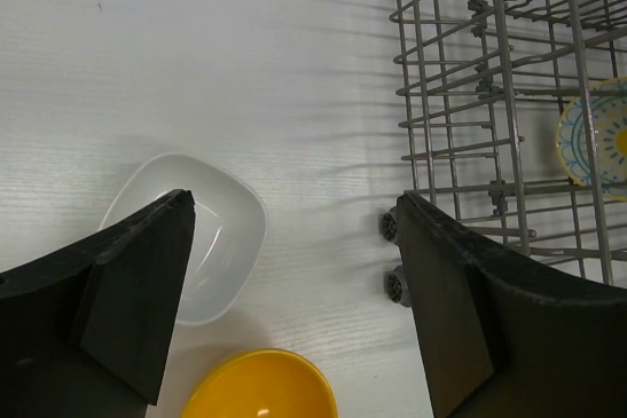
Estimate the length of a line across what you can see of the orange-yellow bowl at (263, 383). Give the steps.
Actual size ~ 8.8 cm
Edges: (200, 383), (328, 383)
Size in the image = 328 - 200 = 128 px
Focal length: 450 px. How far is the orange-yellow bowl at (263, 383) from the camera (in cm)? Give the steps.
Distance = focal length * actual size / size in the image = 450 * 8.8 / 128 = 30.9 cm
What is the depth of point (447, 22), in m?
0.430
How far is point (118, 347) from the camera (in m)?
0.093
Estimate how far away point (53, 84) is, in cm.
31.3
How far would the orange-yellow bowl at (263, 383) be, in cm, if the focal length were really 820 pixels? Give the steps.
Distance = focal length * actual size / size in the image = 820 * 8.8 / 128 = 56.4 cm
